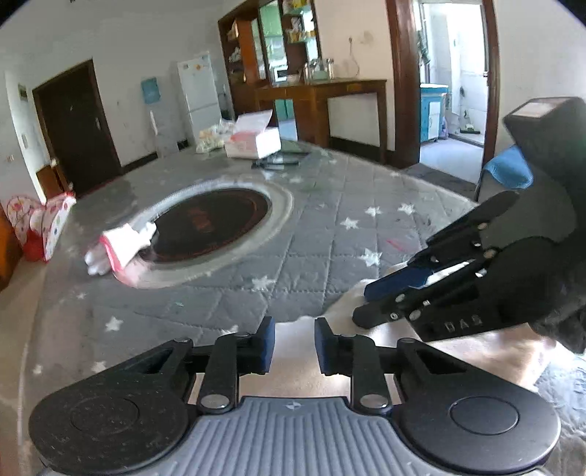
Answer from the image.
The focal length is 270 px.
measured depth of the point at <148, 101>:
3.127 m
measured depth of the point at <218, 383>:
0.068 m
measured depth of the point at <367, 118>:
2.140 m
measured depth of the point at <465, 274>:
0.125 m
